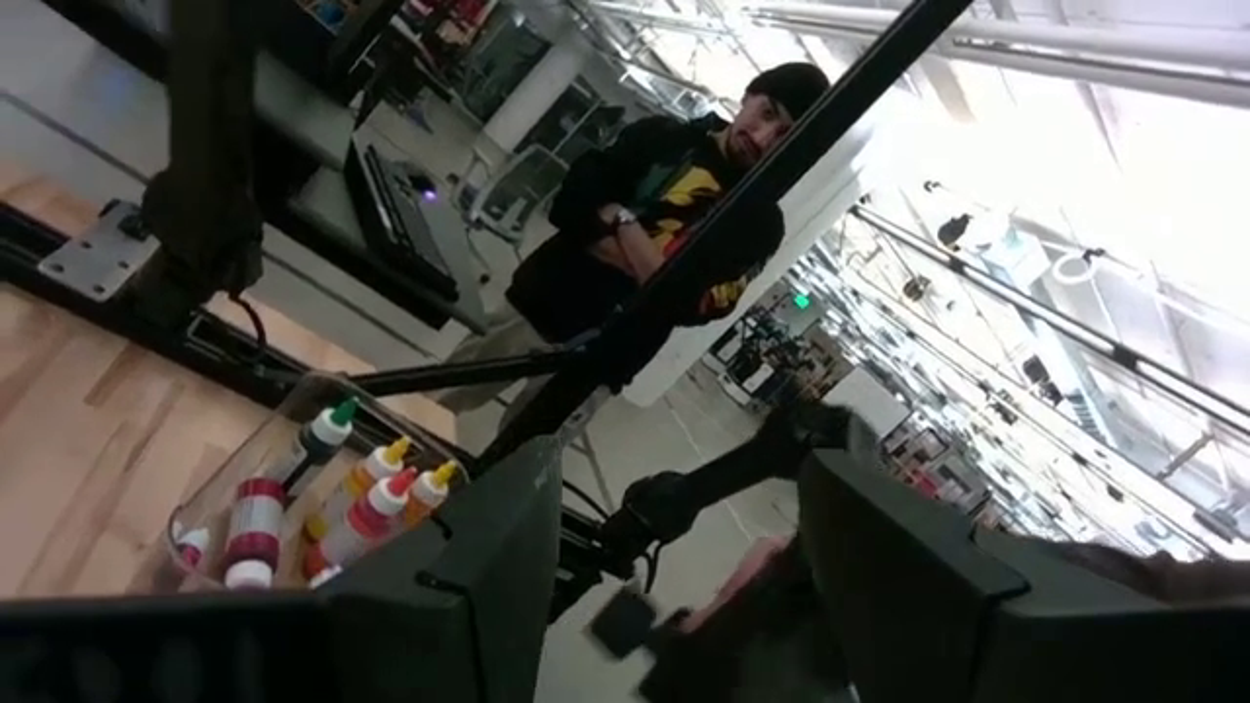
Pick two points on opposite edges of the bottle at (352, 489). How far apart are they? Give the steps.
True size ≈ 11.9 cm
Edge pixels: (305, 530), (409, 441)
Apparent size = √((409 − 305)² + (530 − 441)²) = 137 px
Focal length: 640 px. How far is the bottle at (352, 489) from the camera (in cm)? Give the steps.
Depth = focal length × true size ÷ apparent size = 640 × 11.9 ÷ 137 = 55.6 cm
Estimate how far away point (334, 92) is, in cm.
100.5
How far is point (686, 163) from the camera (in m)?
1.440
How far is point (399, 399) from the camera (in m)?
0.794
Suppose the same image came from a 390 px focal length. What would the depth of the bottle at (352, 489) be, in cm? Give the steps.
Depth = focal length × true size ÷ apparent size = 390 × 11.9 ÷ 137 = 33.9 cm
